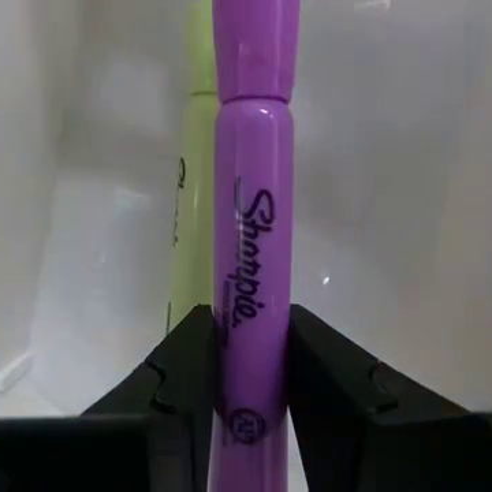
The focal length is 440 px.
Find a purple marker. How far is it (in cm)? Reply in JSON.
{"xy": [253, 22], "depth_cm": 8.2}
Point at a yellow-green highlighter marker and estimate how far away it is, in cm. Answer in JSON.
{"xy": [193, 216], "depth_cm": 10.7}
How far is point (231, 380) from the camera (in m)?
0.09
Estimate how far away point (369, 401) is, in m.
0.06
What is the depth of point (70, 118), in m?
0.14
